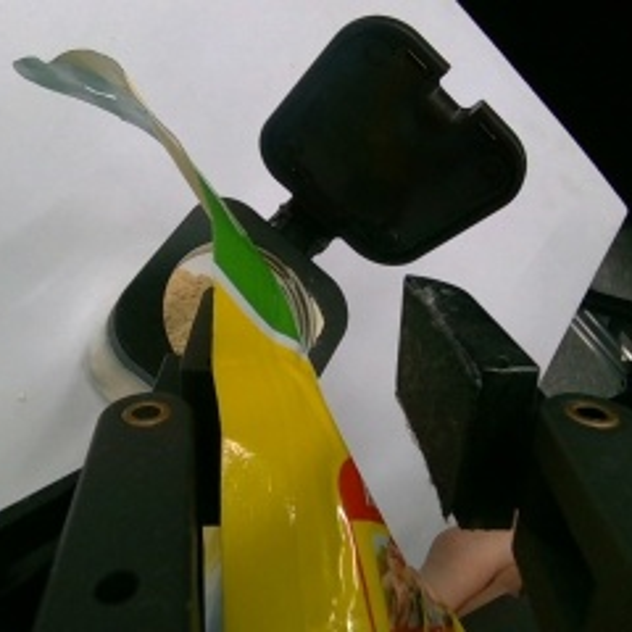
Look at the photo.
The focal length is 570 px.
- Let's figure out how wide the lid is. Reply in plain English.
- Something like 7.1 centimetres.
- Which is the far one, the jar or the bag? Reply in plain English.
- That would be the jar.
